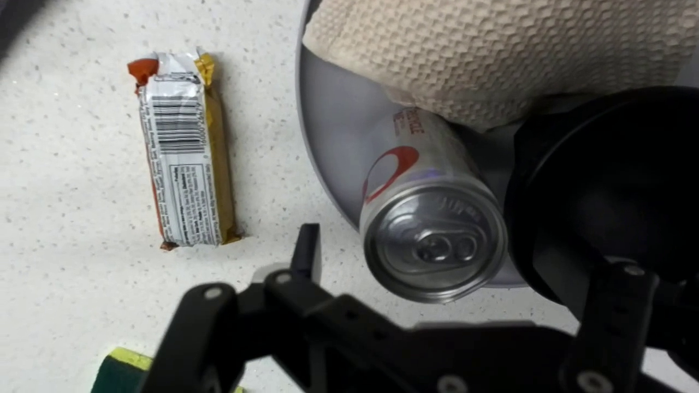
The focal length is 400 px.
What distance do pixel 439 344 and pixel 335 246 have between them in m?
0.19

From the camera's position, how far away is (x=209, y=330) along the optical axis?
3.69 inches

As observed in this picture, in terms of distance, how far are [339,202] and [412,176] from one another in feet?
0.33

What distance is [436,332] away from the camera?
0.10 m

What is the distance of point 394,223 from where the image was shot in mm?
157

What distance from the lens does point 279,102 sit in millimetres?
236

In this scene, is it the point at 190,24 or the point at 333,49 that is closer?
the point at 333,49

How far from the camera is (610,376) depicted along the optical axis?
7.2 cm

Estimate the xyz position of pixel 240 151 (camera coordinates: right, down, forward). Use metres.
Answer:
(-0.069, -0.028, 0.248)

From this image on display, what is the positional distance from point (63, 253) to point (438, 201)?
268mm

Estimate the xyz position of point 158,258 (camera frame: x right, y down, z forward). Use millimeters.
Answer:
(-136, 44, 281)

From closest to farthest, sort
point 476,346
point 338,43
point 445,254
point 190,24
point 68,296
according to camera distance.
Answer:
1. point 476,346
2. point 445,254
3. point 338,43
4. point 190,24
5. point 68,296

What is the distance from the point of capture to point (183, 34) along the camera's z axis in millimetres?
221

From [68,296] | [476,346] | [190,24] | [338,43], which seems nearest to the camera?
[476,346]

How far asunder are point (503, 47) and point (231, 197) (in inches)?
7.14

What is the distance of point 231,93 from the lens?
23.4cm

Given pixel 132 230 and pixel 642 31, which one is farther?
pixel 132 230

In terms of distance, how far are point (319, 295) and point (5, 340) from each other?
344 mm

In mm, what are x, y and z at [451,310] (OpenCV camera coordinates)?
(75, 85, 300)

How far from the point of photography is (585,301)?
12.7 centimetres

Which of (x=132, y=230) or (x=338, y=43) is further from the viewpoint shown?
(x=132, y=230)

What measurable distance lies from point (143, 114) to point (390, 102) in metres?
0.14

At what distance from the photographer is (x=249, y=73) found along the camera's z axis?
0.753 feet
